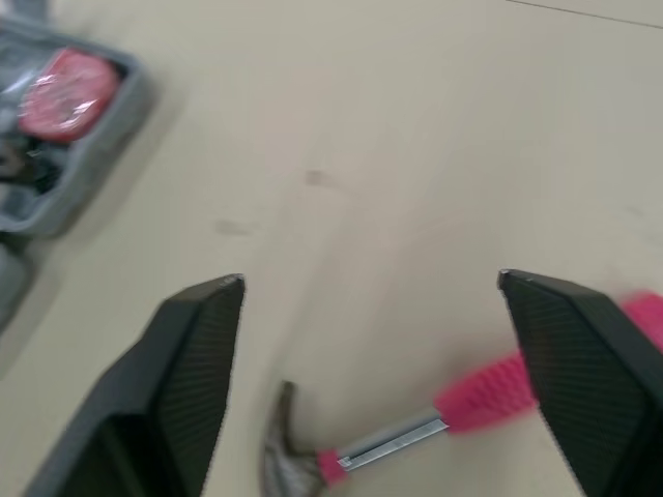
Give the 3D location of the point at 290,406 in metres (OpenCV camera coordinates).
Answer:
(-0.018, 0.066, 0.175)

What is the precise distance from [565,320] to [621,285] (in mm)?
132

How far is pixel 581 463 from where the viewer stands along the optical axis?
0.072 m

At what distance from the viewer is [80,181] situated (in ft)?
0.718

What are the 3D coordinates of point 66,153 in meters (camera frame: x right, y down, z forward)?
(-0.147, -0.054, 0.225)

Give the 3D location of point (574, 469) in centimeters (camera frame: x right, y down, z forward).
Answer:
(4.4, 4.0, 7.4)

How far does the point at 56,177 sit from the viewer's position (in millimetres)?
220

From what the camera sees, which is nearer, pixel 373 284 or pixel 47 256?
pixel 373 284

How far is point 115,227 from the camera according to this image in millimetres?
220

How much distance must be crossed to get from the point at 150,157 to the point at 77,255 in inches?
2.60

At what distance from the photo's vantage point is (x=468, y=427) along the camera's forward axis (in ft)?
0.498

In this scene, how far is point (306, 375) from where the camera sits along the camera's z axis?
7.07 inches

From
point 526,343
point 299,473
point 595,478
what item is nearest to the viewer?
point 595,478

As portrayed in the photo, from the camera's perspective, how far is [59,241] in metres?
0.221

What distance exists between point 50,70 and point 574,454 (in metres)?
0.302

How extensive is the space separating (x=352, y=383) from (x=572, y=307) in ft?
0.389

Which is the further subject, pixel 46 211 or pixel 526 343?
pixel 46 211

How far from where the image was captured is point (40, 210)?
0.213 metres

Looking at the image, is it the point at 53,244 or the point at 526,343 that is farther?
the point at 53,244

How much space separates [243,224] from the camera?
21.1 cm

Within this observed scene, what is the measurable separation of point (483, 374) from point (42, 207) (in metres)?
0.229

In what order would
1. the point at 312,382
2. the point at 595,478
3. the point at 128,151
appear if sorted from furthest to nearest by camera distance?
1. the point at 128,151
2. the point at 312,382
3. the point at 595,478
